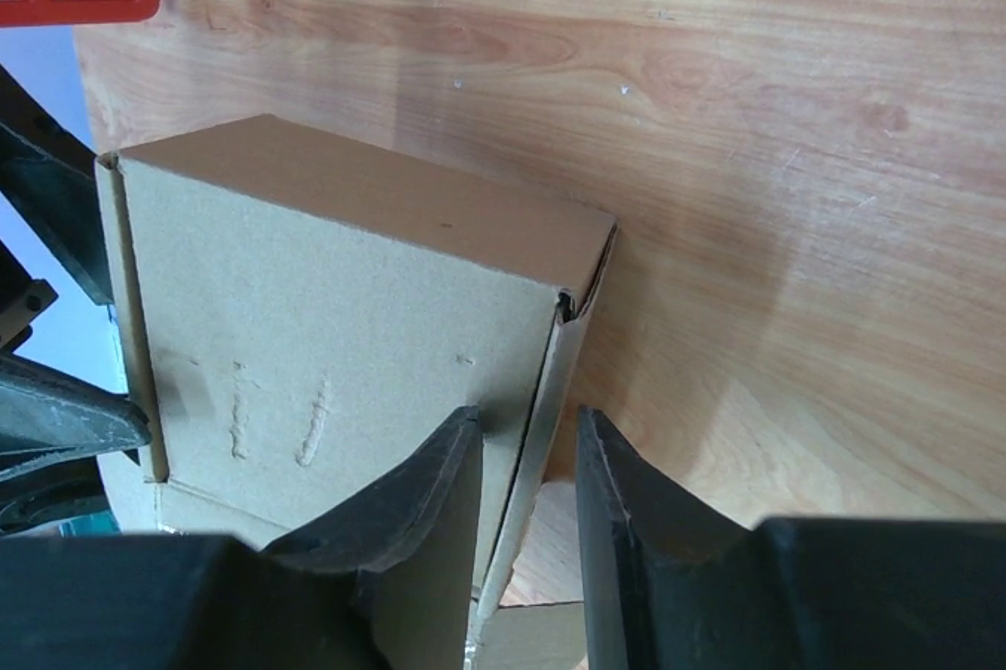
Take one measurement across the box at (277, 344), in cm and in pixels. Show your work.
True span ≈ 11.2 cm
Edges: (116, 296), (555, 427)
Span in the image = √((555 − 116)² + (427 − 296)²) = 458 px
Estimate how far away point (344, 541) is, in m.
0.071
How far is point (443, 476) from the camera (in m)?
0.097
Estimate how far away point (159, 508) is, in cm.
19.1
